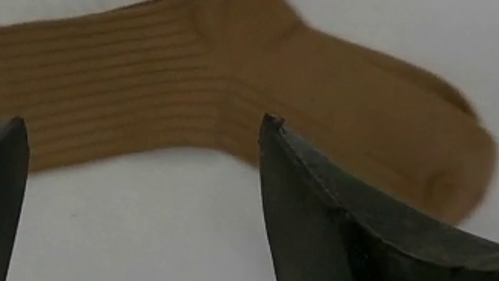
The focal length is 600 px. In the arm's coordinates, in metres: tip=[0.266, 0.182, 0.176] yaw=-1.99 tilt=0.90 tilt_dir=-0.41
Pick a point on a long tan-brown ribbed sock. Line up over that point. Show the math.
Long tan-brown ribbed sock: pixel (182, 69)
Going straight down, the gripper lands at: (156, 103)
Gap right in the image ≈ 0.012 m
Gap up in the image ≈ 0.016 m
Image right, in the arm's axes = (cos(yaw), sin(yaw)) = (cos(-1.99), sin(-1.99)) = (-0.407, -0.913)
Image up, in the arm's axes = (-sin(yaw), cos(yaw)) = (0.913, -0.407)
Move = gap right × image right + gap up × image up = 0.012 × (-0.407, -0.913) + 0.016 × (0.913, -0.407) = (0.010, -0.017) m
Goal = tip + move = (0.266, 0.182) + (0.010, -0.017) = (0.276, 0.165) m
Distance to move = √(0.010² + (-0.017)²) = 0.01972 m
Lined up before the move (within 0.02 m)? 0.01972 < 0.02, so yes
